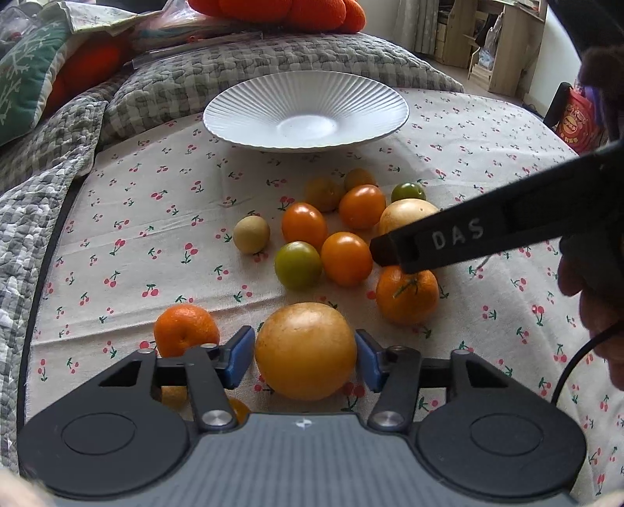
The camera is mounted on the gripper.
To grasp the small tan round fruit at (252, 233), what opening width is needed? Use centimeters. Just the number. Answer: 2.7
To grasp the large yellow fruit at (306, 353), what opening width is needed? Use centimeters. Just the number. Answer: 4.7
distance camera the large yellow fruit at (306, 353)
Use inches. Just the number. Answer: 4.9
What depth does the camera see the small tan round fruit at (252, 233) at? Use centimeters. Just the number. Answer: 19.4
